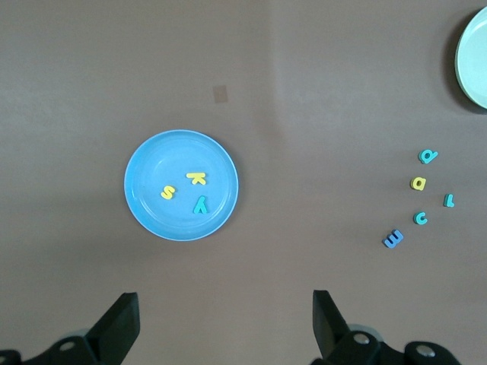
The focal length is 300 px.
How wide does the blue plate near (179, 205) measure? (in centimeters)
19.8 cm

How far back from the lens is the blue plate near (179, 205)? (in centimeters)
54.3 cm

